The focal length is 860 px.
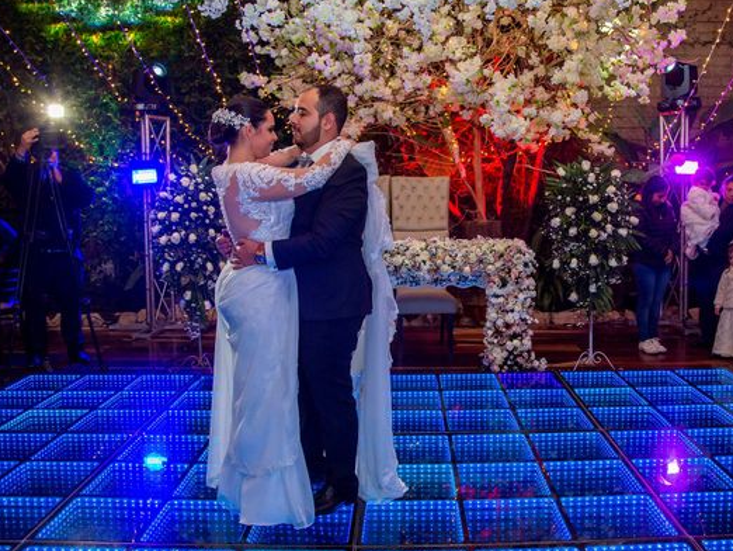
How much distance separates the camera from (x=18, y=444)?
15.4 feet

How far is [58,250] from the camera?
652 centimetres

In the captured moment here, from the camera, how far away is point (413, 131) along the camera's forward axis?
8824 mm

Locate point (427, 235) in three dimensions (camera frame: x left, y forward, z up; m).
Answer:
(-0.57, 8.00, 0.37)

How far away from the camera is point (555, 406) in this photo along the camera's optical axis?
5.28m

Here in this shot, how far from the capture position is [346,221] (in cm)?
330

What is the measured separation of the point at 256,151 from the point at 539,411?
8.39 ft

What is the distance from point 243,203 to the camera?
11.0ft

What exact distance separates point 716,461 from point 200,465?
100.0 inches

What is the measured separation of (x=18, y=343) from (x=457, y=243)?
4532 millimetres

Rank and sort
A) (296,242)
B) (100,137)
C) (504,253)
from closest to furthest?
(296,242)
(504,253)
(100,137)

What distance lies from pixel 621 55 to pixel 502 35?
113 cm

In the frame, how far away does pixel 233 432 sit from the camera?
3481 millimetres

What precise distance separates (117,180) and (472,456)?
242 inches

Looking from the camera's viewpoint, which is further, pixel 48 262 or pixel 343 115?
pixel 48 262

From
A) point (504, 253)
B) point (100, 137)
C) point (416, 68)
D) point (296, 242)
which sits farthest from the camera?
point (100, 137)

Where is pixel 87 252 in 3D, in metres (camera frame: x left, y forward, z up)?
(3.06, 9.48, 0.26)

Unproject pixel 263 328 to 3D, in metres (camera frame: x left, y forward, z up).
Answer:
(0.41, 3.40, -0.21)

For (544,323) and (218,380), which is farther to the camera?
(544,323)

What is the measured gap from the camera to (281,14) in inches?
268

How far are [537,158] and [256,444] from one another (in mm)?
6749

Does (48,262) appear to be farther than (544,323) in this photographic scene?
No

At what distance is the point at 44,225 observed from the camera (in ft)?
21.3
